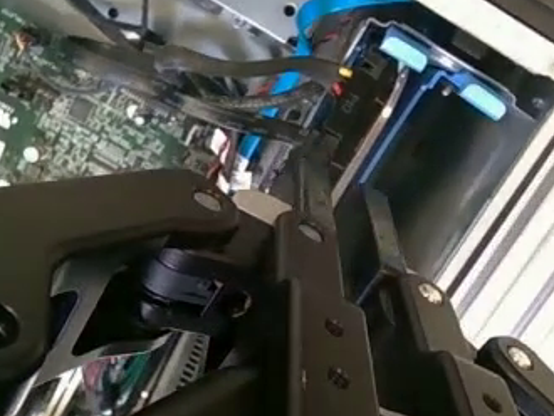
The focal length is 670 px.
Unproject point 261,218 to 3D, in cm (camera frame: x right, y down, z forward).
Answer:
(-0.3, 0.2, 12.6)

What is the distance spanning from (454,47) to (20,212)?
17.6cm

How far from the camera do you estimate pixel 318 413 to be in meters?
0.077

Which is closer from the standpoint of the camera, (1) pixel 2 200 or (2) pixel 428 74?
(1) pixel 2 200

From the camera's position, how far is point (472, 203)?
252mm

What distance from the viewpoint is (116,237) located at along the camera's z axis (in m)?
0.095

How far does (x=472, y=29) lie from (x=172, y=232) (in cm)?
14.5

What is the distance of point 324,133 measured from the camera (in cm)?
24.3

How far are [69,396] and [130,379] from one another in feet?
0.270

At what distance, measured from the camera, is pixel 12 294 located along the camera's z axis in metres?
0.075

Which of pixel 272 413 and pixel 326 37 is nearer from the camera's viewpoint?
pixel 272 413

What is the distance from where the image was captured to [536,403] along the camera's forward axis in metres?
0.106

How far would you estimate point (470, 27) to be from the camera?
21.0 centimetres

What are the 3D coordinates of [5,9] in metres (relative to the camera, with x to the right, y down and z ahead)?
(-0.149, -0.110, 0.376)

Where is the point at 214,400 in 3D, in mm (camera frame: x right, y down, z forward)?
(-8, 24, 82)

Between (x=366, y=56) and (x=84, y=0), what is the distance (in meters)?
0.210

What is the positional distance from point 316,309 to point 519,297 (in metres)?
0.340

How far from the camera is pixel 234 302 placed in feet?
0.368

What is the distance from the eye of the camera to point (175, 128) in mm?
383

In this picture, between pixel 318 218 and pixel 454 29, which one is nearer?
pixel 318 218

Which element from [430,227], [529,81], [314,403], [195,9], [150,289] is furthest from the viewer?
[195,9]

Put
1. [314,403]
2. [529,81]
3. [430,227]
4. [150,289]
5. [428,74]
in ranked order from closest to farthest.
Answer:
[314,403] < [150,289] < [529,81] < [428,74] < [430,227]

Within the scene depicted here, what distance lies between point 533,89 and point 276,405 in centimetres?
18.1
